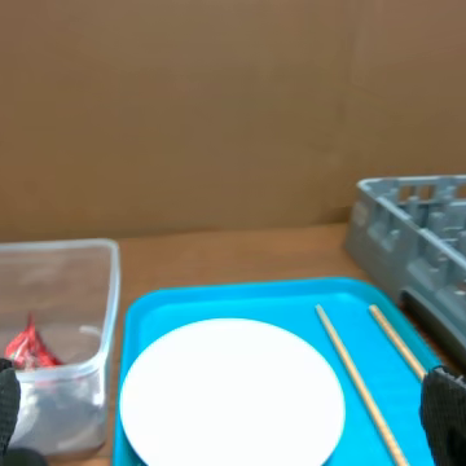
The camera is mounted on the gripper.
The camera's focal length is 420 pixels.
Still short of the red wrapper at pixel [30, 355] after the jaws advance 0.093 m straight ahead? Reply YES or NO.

YES

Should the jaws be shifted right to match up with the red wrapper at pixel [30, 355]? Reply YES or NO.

NO

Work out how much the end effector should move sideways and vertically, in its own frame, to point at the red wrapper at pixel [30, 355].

left by 0.179 m, down by 0.200 m

